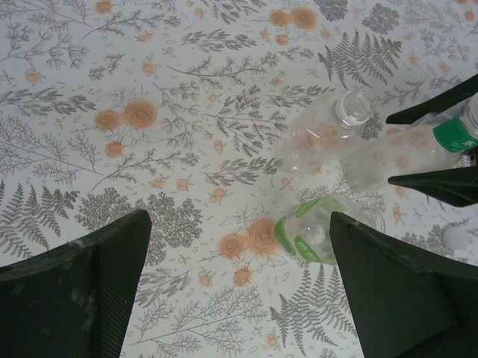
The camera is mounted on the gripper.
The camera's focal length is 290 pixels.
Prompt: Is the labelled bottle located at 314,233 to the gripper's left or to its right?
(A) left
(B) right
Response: (B)

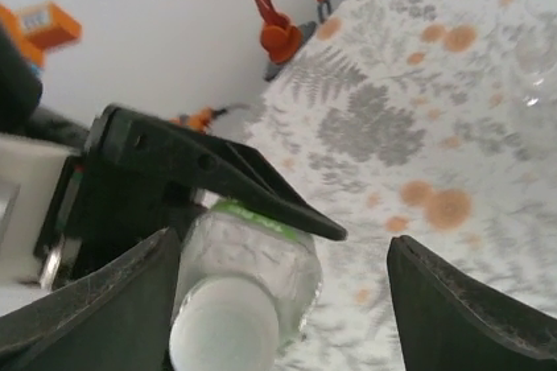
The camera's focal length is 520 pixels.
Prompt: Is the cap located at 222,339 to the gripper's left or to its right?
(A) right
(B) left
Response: (B)

